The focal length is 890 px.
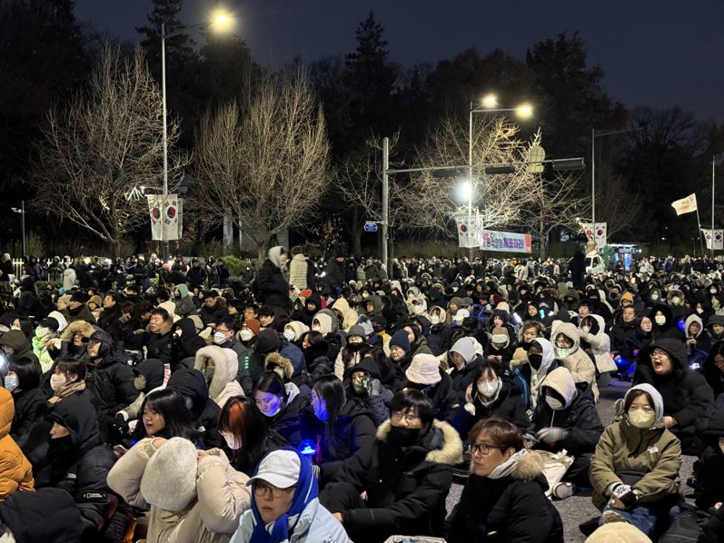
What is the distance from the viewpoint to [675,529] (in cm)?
605

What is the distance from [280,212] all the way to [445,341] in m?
27.9

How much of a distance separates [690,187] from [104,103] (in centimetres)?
5995

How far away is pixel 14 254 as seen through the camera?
130 ft

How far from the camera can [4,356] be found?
898cm

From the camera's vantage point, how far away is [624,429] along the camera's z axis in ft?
21.8

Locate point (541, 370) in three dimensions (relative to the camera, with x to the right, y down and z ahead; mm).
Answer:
(1920, 1052, 9548)

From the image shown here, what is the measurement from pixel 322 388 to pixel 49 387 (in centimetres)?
353

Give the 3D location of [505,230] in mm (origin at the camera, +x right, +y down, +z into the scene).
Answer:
(9505, -2738, 59224)

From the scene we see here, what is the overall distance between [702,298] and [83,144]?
2587 cm

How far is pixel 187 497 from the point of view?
4488 mm

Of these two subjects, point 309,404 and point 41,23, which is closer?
point 309,404

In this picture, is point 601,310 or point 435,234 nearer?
point 601,310

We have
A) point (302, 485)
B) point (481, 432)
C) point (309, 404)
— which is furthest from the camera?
point (309, 404)

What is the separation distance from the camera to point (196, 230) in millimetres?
48589

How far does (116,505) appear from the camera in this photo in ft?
20.1

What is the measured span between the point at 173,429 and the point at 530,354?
487 cm

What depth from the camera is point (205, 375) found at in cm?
813

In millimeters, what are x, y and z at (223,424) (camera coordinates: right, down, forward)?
(-908, 1000, 5843)

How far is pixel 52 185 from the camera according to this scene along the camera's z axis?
126 feet

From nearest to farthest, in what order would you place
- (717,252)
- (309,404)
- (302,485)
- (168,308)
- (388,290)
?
(302,485) → (309,404) → (168,308) → (388,290) → (717,252)

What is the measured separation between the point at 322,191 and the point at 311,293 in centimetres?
2625

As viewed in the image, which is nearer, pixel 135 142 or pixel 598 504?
pixel 598 504
